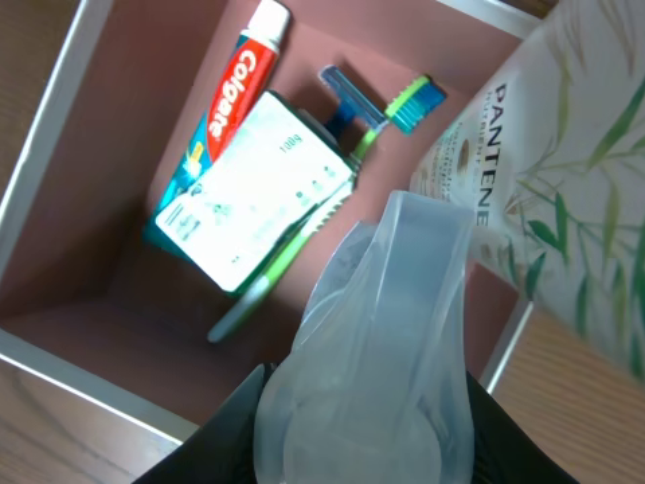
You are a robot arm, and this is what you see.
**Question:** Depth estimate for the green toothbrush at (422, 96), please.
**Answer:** I'd estimate 0.228 m.

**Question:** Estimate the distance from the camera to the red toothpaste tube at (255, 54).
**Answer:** I'd estimate 0.222 m.

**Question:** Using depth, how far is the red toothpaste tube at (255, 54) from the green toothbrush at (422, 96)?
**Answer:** Roughly 0.088 m.

